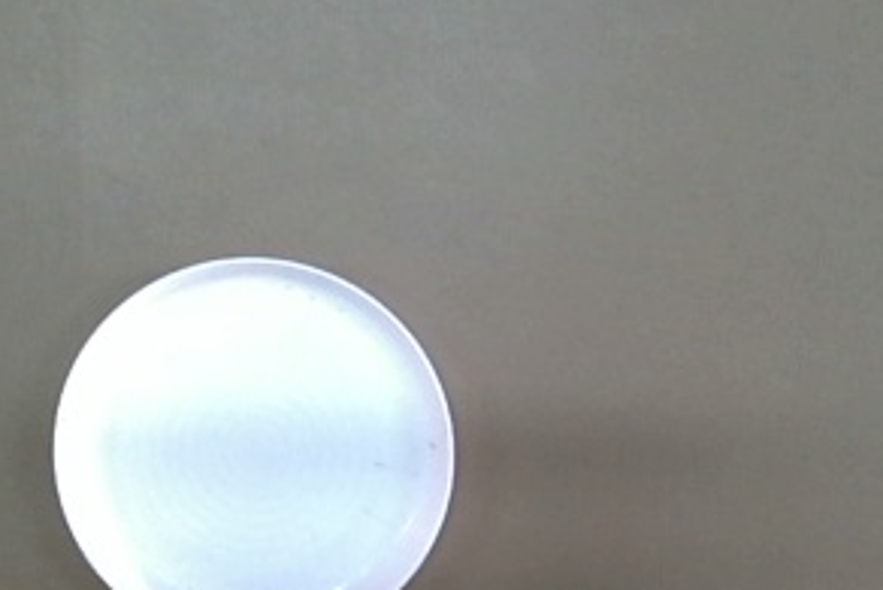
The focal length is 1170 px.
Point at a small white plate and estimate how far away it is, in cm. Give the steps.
Position in the image: (249, 428)
Edge pixels: (52, 452), (452, 452)
Size in pixels = 452 − 52 = 400 px
True size ≈ 18.6 cm
Depth = focal length × true size / size in pixels = 1170 × 18.6 / 400 = 54.4 cm
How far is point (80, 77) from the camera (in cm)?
52.5
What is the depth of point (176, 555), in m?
0.57
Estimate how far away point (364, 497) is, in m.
0.56
